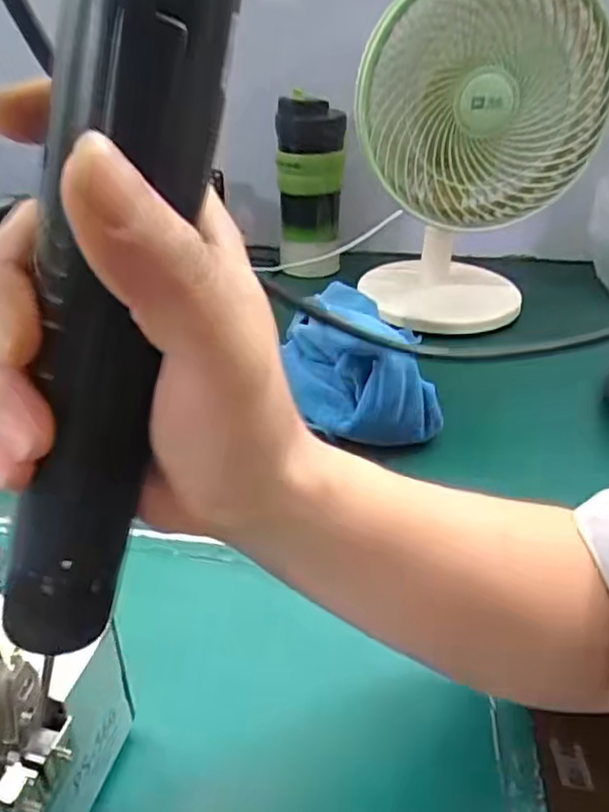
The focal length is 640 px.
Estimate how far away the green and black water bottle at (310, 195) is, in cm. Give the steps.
Edge pixels: (310, 97), (310, 278)
Physical size ~ 22.8 cm
Apparent size = 278 - 97 = 181 px
Depth = focal length * physical size / apparent size = 640 * 22.8 / 181 = 80.6 cm
